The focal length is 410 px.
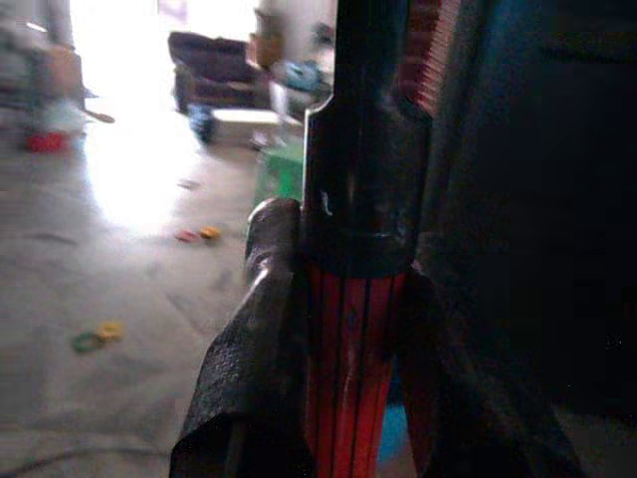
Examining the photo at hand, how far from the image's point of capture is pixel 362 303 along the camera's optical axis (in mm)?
78

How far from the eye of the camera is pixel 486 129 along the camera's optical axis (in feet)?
3.015

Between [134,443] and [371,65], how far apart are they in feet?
3.454

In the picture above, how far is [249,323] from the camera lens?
0.217ft

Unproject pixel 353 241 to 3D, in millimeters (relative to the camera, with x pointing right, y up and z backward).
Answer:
(5, 0, -73)

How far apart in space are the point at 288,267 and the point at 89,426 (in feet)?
3.505

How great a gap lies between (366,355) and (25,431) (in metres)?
1.114

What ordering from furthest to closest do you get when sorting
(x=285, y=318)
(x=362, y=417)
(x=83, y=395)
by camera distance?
(x=83, y=395), (x=362, y=417), (x=285, y=318)

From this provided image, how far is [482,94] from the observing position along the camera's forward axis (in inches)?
35.34

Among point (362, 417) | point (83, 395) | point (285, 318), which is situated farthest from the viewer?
point (83, 395)

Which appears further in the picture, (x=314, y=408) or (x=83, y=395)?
(x=83, y=395)

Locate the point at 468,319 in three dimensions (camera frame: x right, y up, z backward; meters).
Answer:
(0.024, -0.013, -0.069)

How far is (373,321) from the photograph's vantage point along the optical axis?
0.081m

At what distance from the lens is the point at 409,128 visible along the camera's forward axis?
2.66 inches

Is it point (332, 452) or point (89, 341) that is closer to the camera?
point (332, 452)

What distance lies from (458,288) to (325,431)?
1.93 inches

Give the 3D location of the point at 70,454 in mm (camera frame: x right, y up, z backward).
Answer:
(-537, -457, -863)

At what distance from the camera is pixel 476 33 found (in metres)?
0.862

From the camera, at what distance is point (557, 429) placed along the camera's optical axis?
6.1 centimetres

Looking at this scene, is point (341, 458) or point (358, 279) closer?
point (358, 279)

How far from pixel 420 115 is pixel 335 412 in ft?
0.218

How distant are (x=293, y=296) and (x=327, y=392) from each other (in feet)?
0.100

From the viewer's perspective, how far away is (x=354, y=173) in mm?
69
